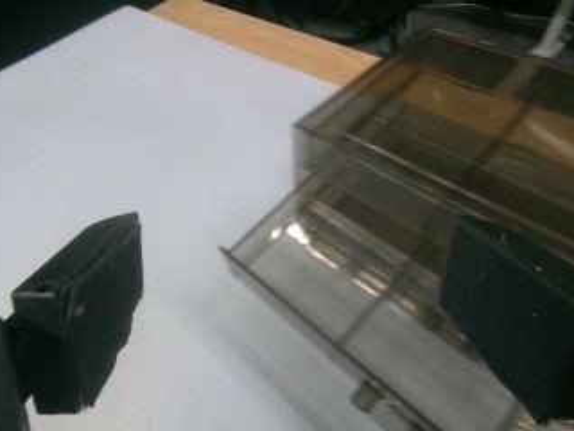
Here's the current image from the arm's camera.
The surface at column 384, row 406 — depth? About 172 mm from the camera.
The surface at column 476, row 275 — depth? About 85 mm from the camera.
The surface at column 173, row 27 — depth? About 510 mm from the camera.
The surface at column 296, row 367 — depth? About 233 mm from the camera.
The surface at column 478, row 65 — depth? About 260 mm from the camera.
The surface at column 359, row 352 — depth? About 236 mm from the camera.
